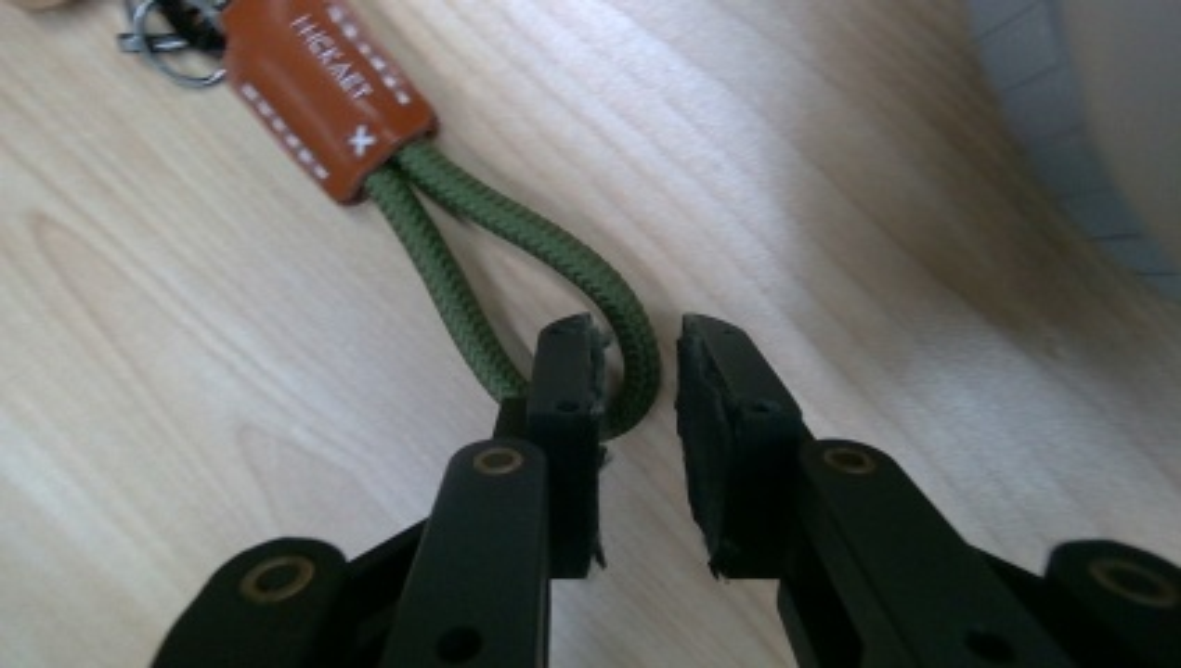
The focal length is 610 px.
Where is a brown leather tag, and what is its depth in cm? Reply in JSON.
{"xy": [330, 93], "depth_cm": 10.4}
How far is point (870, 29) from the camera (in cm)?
10.7
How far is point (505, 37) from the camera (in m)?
0.11
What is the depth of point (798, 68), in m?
0.11
